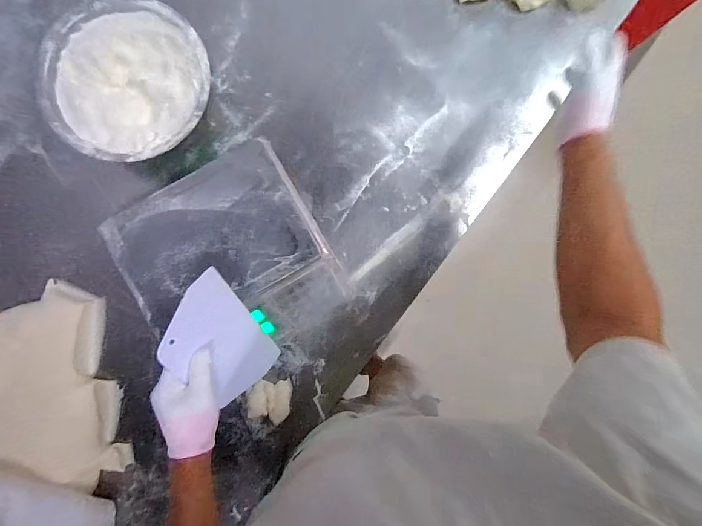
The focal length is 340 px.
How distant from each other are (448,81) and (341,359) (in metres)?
0.60

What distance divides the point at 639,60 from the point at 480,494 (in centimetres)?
167.6

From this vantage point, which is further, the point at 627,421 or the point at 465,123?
the point at 465,123

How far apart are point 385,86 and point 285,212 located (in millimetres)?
358

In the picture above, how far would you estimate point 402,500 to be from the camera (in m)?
0.30

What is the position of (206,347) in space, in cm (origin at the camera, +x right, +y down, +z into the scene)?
(-19.1, 11.1, 45.1)

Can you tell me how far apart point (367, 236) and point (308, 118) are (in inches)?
10.34

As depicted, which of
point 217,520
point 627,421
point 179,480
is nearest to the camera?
point 627,421

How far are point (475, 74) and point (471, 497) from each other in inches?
28.60

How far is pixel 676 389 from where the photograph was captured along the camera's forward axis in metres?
0.27

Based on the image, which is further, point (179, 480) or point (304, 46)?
point (304, 46)

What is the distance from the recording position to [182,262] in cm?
56.5

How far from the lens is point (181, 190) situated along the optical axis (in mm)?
561

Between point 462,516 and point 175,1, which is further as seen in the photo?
point 175,1

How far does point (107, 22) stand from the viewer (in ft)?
1.97

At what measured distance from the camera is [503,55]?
69.5 centimetres

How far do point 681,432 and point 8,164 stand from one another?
42.04 inches

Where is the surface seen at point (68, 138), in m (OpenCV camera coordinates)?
(-0.475, -0.209, 0.577)

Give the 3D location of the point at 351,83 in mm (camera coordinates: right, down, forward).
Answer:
(1, -362, 690)

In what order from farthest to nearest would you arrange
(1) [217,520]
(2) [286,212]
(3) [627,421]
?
(1) [217,520]
(2) [286,212]
(3) [627,421]

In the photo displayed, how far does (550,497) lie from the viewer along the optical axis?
0.790 ft

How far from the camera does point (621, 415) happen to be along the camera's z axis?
10.34 inches

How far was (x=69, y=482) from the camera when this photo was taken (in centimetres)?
64.0
